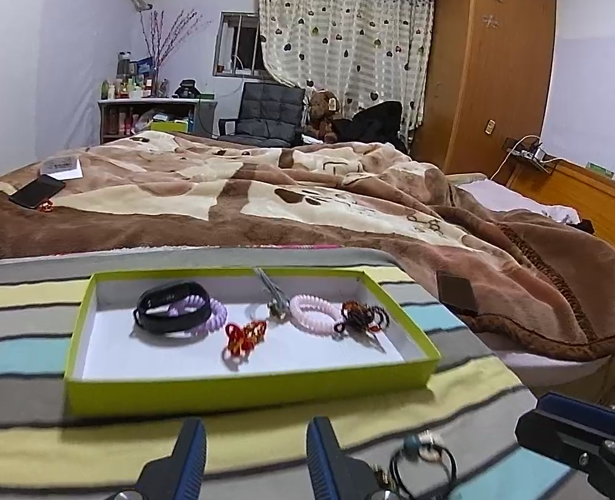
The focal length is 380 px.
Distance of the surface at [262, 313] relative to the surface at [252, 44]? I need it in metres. around 2.73 metres
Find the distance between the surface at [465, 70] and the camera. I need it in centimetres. around 178 centimetres
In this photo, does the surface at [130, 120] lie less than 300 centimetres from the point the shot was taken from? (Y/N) Y
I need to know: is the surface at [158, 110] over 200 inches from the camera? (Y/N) N
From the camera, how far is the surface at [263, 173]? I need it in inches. around 44 inches
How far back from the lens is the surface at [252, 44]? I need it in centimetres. around 251 centimetres
